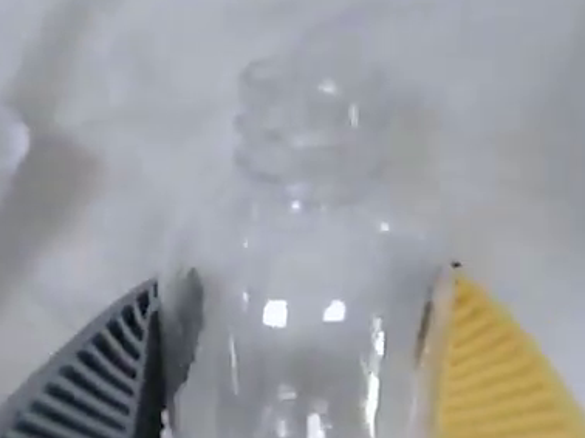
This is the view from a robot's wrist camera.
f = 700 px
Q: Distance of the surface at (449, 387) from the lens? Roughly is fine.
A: The depth is 10 centimetres.
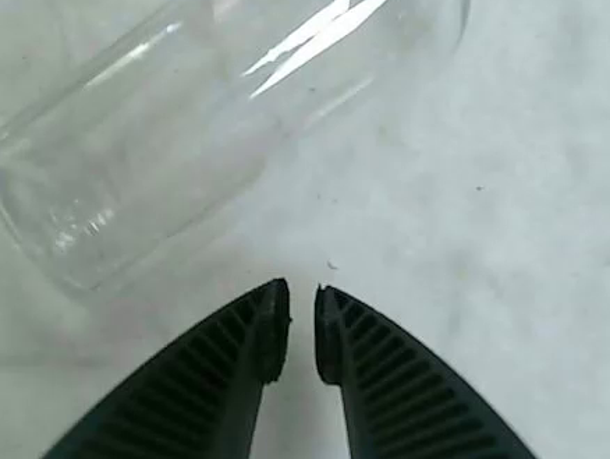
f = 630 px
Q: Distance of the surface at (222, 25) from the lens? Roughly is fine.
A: The depth is 19 centimetres.
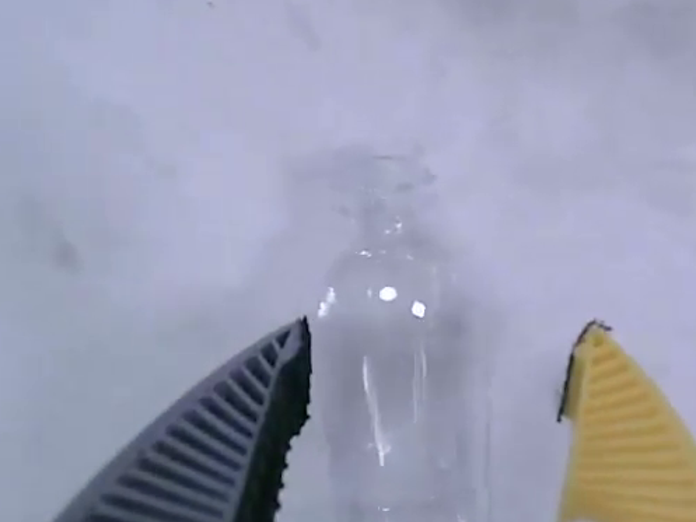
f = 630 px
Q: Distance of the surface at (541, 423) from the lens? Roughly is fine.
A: The depth is 17 centimetres.
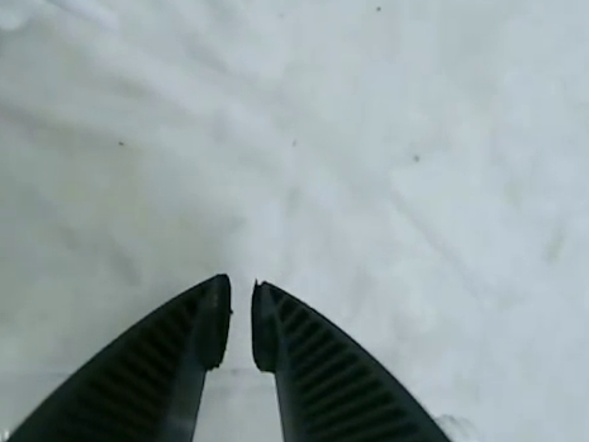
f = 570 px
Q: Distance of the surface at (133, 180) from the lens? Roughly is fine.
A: The depth is 15 centimetres.
